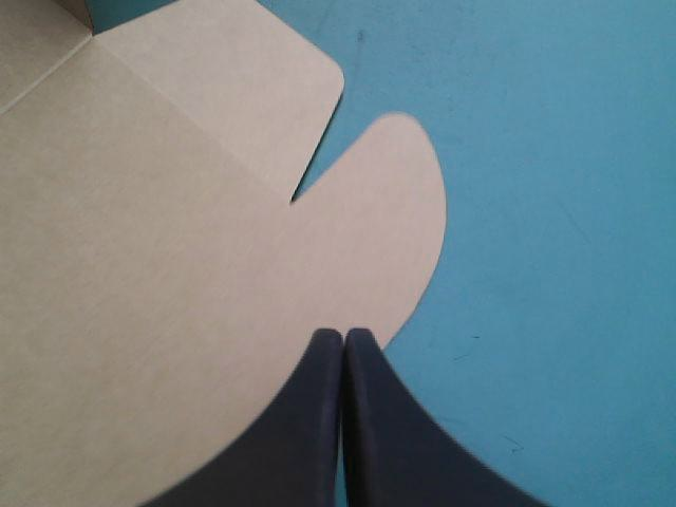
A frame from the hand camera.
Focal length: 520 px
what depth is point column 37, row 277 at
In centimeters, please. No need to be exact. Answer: 30 cm
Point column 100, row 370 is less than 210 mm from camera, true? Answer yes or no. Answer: no
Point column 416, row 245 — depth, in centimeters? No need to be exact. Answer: 33 cm
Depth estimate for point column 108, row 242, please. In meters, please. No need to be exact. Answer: 0.32 m
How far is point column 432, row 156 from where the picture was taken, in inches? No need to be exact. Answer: 14 in
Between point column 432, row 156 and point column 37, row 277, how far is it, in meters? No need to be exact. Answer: 0.26 m
